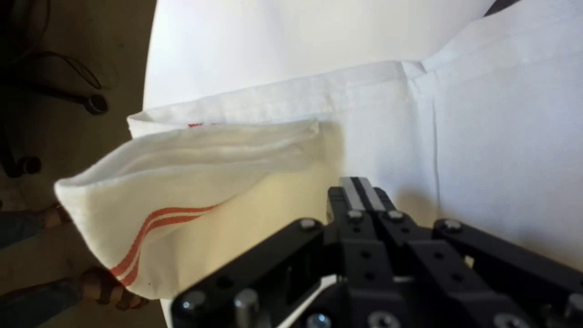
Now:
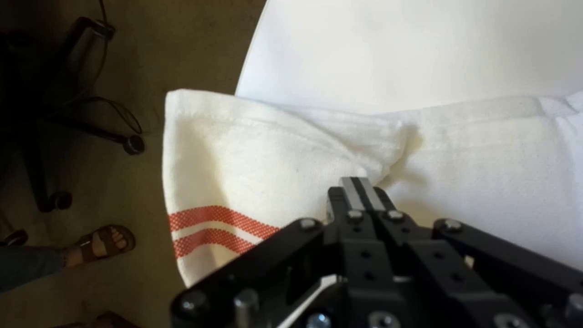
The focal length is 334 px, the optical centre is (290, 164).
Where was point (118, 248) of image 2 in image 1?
hidden
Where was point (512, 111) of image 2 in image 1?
[379, 74]
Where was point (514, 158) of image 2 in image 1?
[381, 114]
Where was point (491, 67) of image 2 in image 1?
[363, 35]
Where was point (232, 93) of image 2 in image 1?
hidden
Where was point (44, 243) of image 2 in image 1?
[19, 208]
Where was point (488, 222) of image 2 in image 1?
[363, 168]
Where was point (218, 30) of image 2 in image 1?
out of view
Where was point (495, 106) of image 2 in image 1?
[367, 70]
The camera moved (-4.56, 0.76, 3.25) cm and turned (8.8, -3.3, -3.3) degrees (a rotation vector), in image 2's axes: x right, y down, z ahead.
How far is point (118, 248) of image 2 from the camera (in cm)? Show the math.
Same point in image 1: hidden, so can't triangulate
Depth ≈ 126.9 cm
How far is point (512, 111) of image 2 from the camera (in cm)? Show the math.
Same point in image 1: (379, 74)
Lens distortion: small
With the camera's turn undone = (379, 74) rotated by (-8.8, 3.3, 3.3) degrees = (401, 132)
Parallax in x = 401 - 512 = -111 px
Pixels from centre = 401 - 290 = 111 px
Depth = (focal length × move right - pixels from centre × move ahead) / parallax = (334 × (-4.56) - 111 × 3.25) / (-111) = (-1523.04 - 360.75) / (-111) = -1883.79 / (-111) = 17.0 cm
